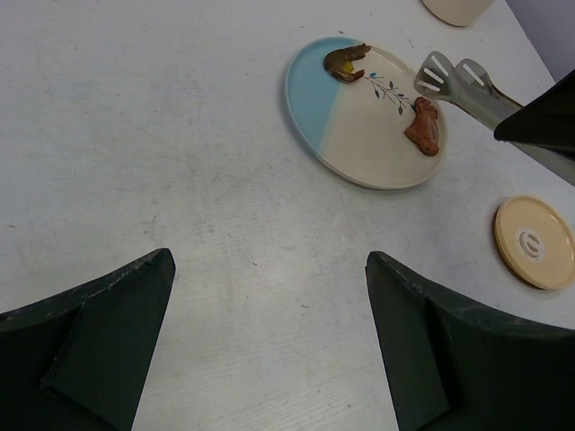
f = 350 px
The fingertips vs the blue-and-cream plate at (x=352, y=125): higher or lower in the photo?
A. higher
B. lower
B
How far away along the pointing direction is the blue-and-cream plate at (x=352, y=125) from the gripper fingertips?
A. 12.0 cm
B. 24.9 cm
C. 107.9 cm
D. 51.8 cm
B
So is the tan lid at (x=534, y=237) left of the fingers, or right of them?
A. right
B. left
A
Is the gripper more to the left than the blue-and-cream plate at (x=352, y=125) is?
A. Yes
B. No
A
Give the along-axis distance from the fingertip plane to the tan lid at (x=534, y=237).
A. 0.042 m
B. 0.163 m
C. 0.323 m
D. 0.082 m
B
